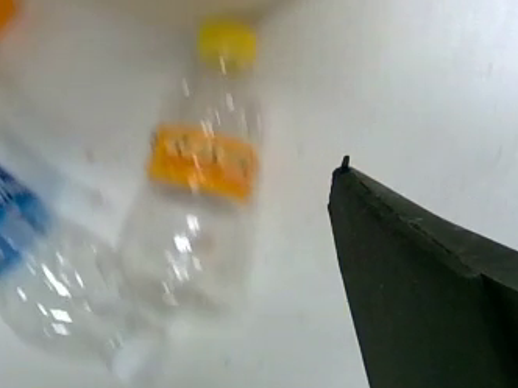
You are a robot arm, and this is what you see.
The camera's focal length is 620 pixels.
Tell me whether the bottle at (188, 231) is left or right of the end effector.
Right.
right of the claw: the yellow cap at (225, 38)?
Yes.
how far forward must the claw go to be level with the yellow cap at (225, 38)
15.9 cm.
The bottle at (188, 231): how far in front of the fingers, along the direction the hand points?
9.1 cm.
